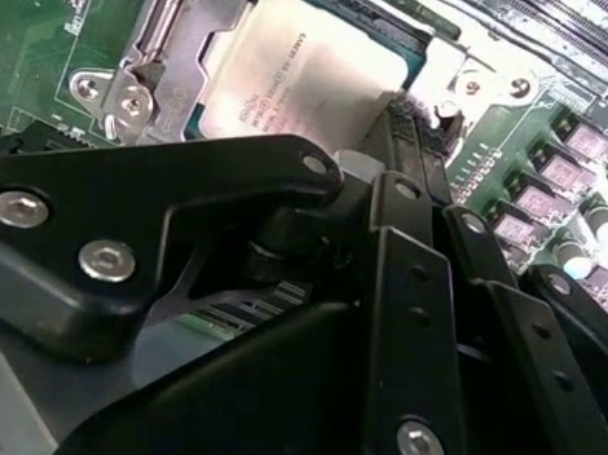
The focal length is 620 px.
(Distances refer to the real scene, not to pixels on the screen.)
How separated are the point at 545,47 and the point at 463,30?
0.068 ft

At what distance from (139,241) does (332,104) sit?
0.262ft

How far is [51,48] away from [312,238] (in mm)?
91

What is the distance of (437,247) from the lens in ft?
0.382

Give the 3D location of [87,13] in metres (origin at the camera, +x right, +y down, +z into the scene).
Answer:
(-0.052, -0.052, 0.148)

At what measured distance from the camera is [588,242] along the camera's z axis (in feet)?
0.562

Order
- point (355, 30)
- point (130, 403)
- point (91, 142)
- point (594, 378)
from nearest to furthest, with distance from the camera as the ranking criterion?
point (130, 403), point (594, 378), point (355, 30), point (91, 142)

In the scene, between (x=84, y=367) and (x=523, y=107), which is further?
(x=523, y=107)

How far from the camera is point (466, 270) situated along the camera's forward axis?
0.345 feet

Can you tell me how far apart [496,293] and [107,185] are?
60 millimetres

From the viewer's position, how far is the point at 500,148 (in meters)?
0.158

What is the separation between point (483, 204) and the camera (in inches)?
6.63

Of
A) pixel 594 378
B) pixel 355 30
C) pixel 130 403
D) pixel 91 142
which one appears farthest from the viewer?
pixel 91 142

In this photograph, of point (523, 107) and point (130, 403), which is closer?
point (130, 403)

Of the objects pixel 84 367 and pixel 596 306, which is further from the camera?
pixel 596 306

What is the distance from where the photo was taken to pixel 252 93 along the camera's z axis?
0.147 m

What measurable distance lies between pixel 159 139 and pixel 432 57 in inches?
2.82

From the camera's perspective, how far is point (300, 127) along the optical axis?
0.496 feet

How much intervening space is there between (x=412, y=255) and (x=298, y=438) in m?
0.036

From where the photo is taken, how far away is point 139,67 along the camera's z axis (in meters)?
0.150

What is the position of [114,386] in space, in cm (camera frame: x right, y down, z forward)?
(-2.2, 1.8, 7.3)

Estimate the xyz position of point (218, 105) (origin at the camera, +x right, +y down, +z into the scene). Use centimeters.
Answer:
(-2.1, -3.0, 15.0)

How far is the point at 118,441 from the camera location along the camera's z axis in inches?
2.33
